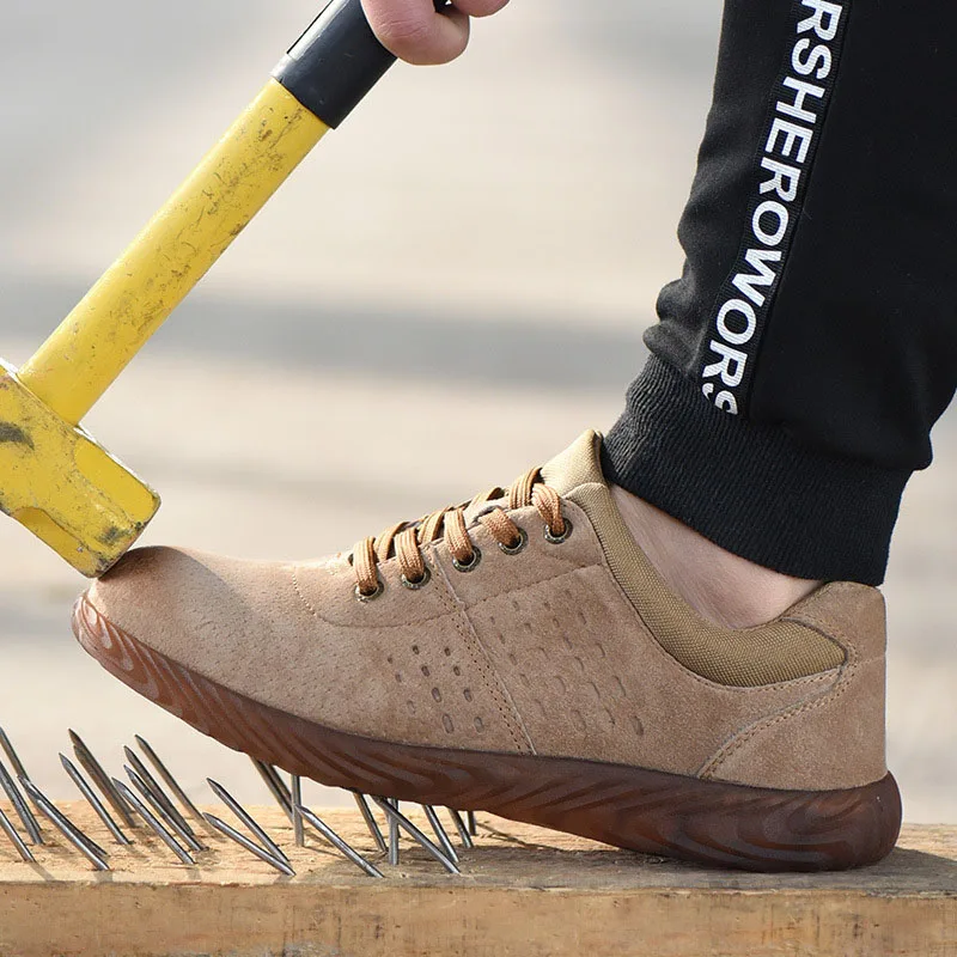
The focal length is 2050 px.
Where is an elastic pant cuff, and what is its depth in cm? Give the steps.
Location: (751, 485)
Edges: (617, 422), (888, 549)
Size in pixels = sqrt((888 - 617)**2 + (549 - 422)**2) = 299 px
Actual size ~ 10.4 cm
Distance = focal length * actual size / size in pixels = 2050 * 10.4 / 299 = 71.3 cm
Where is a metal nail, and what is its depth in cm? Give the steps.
Location: (163, 799)
Edges: (125, 748), (200, 849)
Size in pixels = sqrt((200 - 125)**2 + (849 - 748)**2) = 126 px
Actual size ~ 4.7 cm
Distance = focal length * actual size / size in pixels = 2050 * 4.7 / 126 = 76.5 cm
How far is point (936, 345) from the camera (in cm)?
68.2
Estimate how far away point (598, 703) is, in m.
0.71
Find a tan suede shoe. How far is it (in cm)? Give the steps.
Location: (529, 678)
Edges: (80, 601), (882, 744)
Size in pixels = sqrt((882 - 80)**2 + (744 - 601)**2) = 815 px
Actual size ~ 28.3 cm
Distance = focal length * actual size / size in pixels = 2050 * 28.3 / 815 = 71.2 cm
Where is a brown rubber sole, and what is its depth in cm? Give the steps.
Location: (528, 778)
Edges: (79, 640), (881, 855)
Size in pixels = sqrt((881 - 79)**2 + (855 - 640)**2) = 830 px
Actual size ~ 28.8 cm
Distance = focal length * actual size / size in pixels = 2050 * 28.8 / 830 = 71.1 cm
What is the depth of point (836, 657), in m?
0.71
